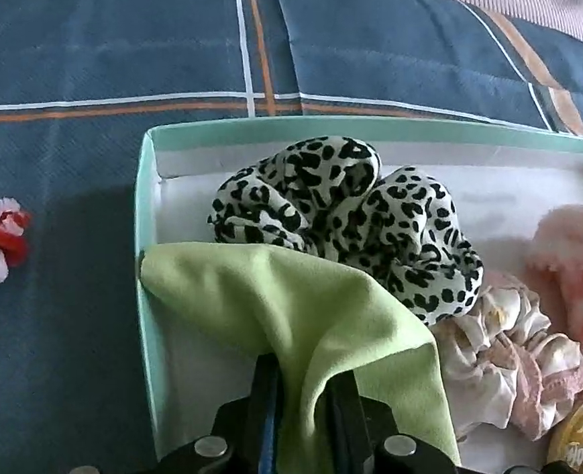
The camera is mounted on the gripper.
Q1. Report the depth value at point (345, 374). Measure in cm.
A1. 9.9 cm.

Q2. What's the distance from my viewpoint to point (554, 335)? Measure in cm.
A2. 13.7 cm.

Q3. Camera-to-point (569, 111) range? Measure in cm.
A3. 24.7 cm.

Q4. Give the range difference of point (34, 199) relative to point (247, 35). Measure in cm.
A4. -6.1 cm.

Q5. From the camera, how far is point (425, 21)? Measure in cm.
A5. 25.6 cm.

